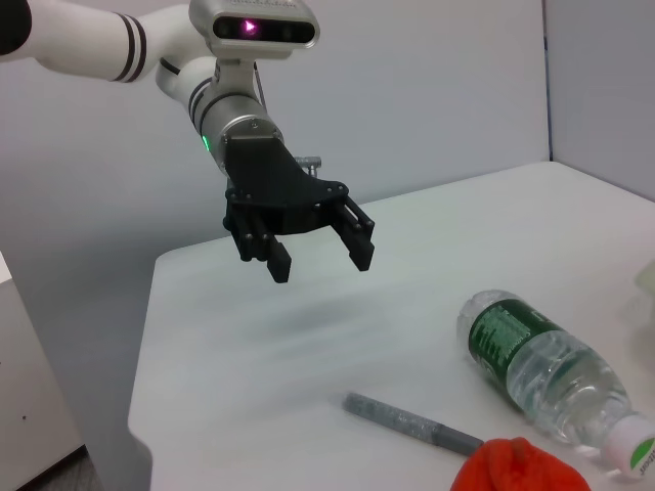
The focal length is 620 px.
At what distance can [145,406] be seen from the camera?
526mm

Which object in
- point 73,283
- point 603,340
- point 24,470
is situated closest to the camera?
point 603,340

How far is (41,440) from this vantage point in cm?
148.9

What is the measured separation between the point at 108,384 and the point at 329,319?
1.650ft

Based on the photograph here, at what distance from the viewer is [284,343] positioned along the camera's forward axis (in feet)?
1.907

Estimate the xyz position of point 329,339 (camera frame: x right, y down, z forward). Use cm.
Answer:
(-0.5, 8.6, 57.4)

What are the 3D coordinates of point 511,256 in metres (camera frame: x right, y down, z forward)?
(0.190, 0.010, 0.668)

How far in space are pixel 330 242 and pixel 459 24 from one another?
35.2cm

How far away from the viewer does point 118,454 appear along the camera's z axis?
1.006 meters

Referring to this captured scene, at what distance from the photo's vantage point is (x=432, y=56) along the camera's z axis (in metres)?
0.860

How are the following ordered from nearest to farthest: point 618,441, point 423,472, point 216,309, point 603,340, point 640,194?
point 618,441 < point 423,472 < point 603,340 < point 216,309 < point 640,194

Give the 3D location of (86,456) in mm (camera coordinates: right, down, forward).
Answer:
(-644, 546, 1626)

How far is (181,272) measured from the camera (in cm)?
78.4

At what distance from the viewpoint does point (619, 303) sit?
0.548 metres

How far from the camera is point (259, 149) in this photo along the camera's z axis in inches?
18.08

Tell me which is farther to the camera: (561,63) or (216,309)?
(561,63)

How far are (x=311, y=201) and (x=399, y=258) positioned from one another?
303mm

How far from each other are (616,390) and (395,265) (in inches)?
13.17

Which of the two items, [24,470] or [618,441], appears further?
[24,470]

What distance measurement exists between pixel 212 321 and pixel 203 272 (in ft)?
0.457

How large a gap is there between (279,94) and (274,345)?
0.401 meters

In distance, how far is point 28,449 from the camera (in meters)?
1.479

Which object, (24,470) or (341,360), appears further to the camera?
(24,470)
